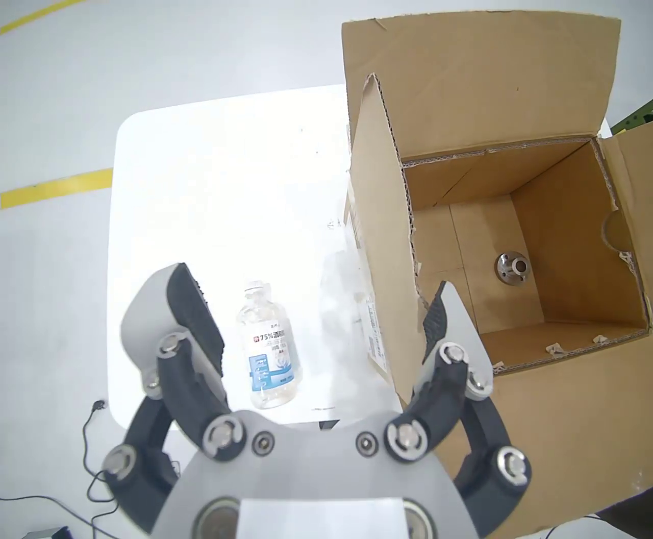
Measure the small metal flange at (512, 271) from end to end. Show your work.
Physical size: about 5.4 cm
Opposite edges: (512, 251), (512, 285)
Apparent size = 285 - 251 = 34 px
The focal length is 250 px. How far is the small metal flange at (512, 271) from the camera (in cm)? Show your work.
Depth = focal length * physical size / apparent size = 250 * 5.4 / 34 = 39.7 cm
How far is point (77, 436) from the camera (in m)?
0.949
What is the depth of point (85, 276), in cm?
106.8
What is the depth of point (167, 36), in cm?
128.4
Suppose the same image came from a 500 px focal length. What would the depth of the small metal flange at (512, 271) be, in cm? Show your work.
Depth = focal length * physical size / apparent size = 500 * 5.4 / 34 = 79.4 cm
